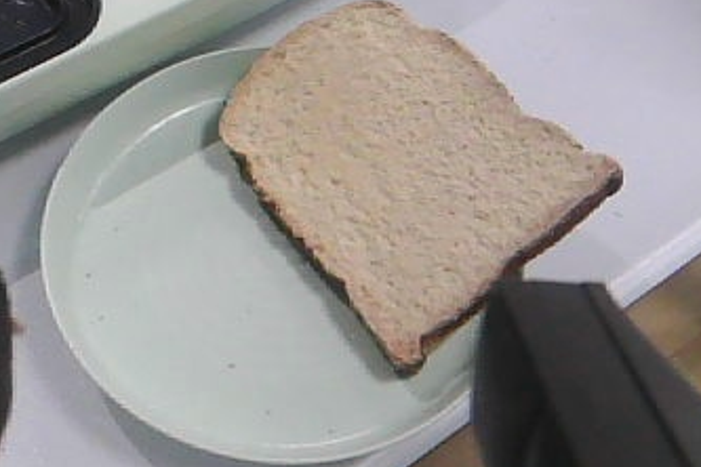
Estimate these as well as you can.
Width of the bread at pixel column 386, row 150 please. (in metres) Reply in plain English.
Roughly 0.133 metres.
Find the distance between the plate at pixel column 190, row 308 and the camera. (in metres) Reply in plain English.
The camera is 0.392 metres from the plate at pixel column 190, row 308.
